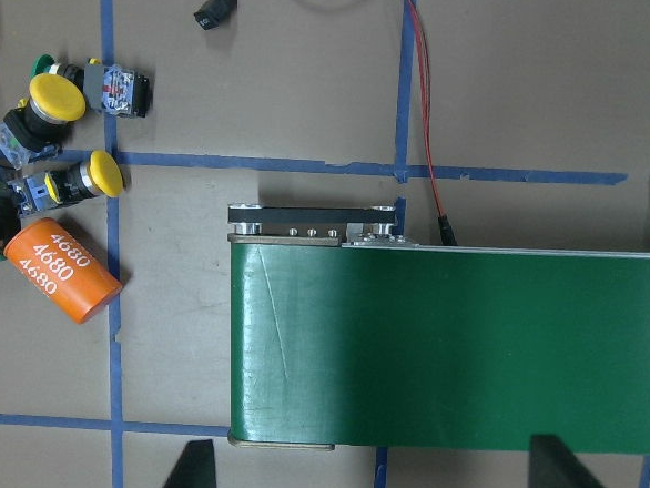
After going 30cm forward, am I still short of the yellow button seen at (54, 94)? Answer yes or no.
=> No
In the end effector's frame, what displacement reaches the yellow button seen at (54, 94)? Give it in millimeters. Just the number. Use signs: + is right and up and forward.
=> -210, 154, 226
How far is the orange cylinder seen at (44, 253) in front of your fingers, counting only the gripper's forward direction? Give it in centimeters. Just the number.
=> 24.1
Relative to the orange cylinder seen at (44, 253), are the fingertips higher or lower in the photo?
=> Lower
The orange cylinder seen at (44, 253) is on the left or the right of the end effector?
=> left
